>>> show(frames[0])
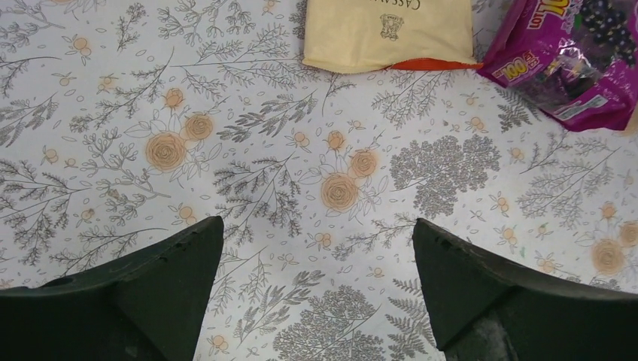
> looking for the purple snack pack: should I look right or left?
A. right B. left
A
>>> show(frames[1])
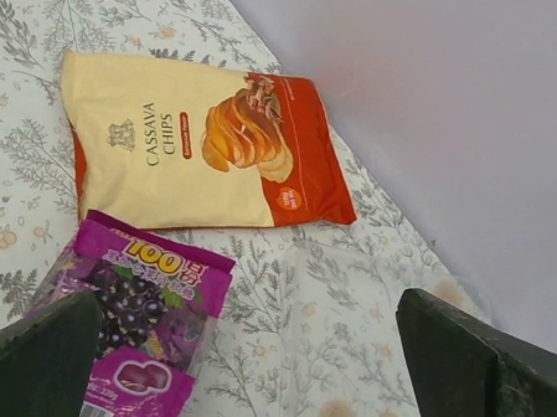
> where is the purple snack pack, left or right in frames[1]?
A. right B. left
B
